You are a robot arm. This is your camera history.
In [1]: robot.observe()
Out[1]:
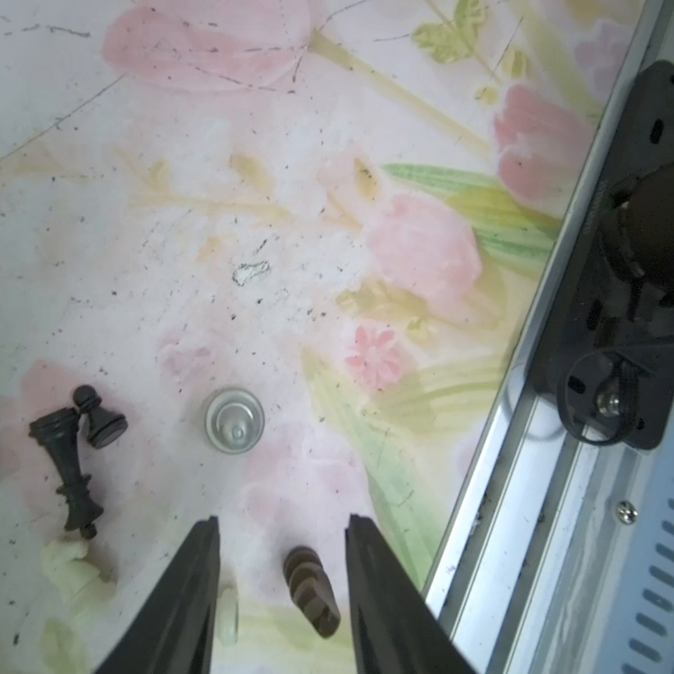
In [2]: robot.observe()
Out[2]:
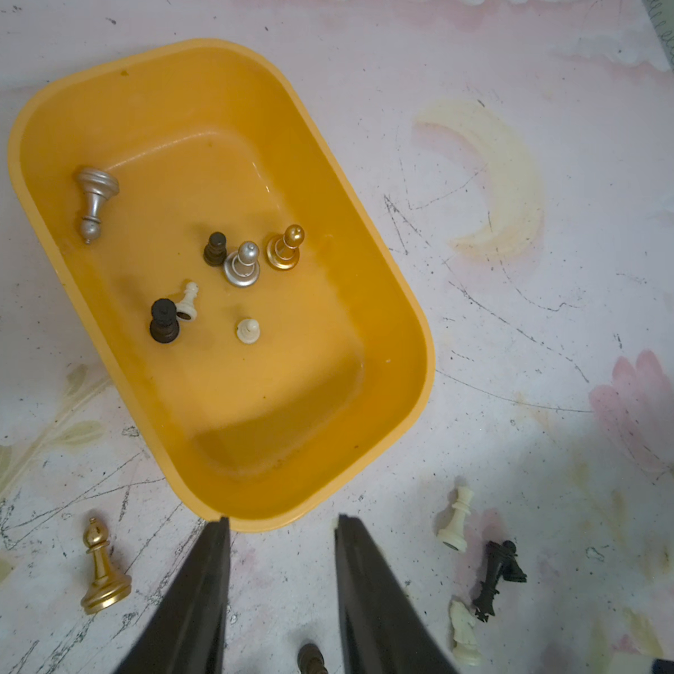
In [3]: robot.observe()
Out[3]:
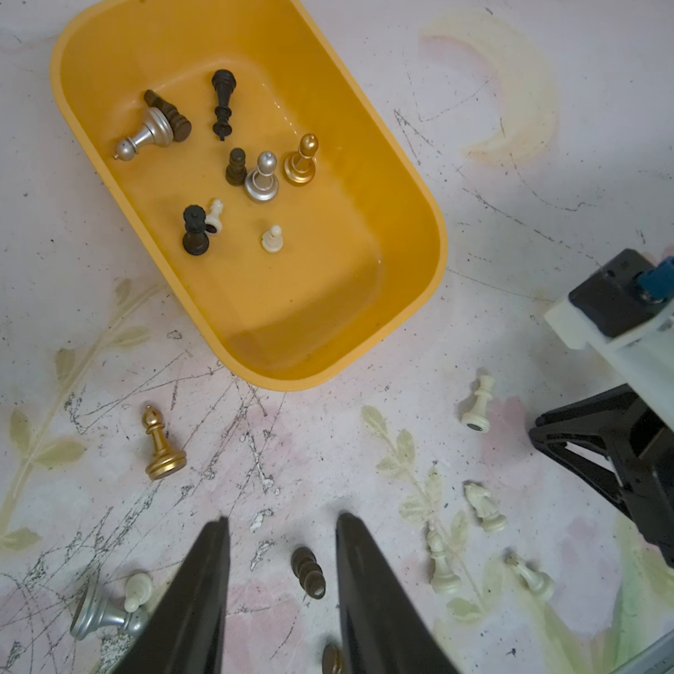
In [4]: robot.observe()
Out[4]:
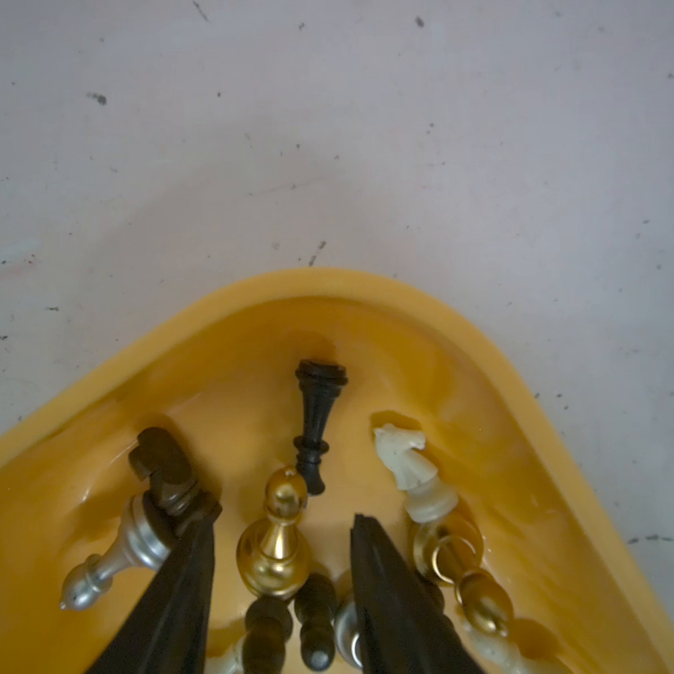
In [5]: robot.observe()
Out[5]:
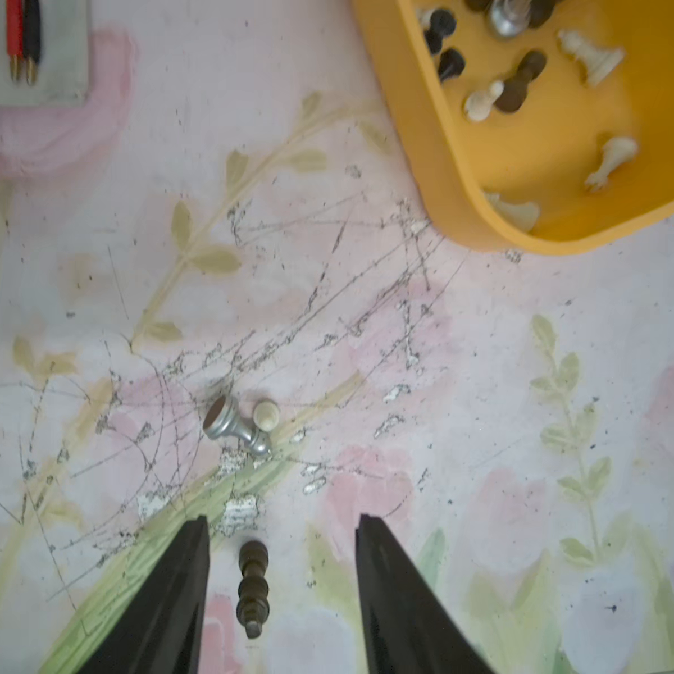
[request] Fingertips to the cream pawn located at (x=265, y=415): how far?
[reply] 12.9 cm
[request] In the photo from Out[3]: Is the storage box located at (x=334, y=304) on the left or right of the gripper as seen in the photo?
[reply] right
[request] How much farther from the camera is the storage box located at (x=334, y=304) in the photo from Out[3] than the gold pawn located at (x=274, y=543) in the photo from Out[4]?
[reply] 15.6 cm
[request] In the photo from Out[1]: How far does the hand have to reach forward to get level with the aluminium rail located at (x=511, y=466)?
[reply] 7.4 cm
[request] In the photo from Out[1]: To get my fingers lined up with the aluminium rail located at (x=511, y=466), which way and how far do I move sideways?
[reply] 11.1 cm right
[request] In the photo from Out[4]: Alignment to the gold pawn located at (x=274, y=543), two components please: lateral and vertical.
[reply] 0.3 cm left / 2.9 cm down
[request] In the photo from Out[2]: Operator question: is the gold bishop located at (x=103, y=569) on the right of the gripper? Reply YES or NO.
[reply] NO
